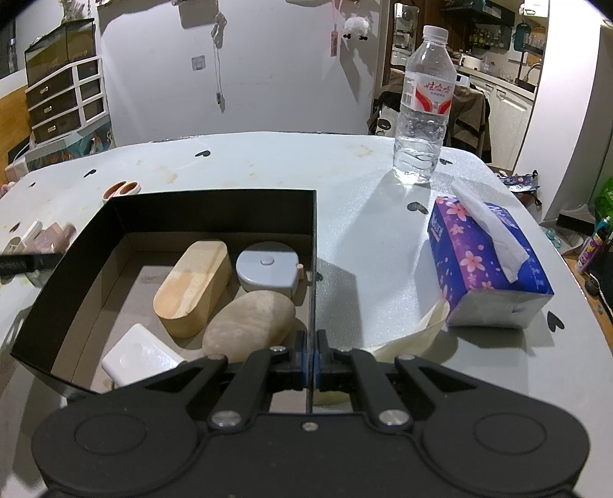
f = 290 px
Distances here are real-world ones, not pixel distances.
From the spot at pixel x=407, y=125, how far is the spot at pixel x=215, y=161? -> 29.3 centimetres
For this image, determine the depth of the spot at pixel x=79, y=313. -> 17.4 centimetres
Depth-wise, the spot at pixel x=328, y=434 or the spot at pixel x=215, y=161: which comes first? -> the spot at pixel x=328, y=434
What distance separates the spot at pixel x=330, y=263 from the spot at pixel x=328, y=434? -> 21.3 centimetres
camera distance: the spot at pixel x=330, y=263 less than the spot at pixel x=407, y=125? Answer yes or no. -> yes
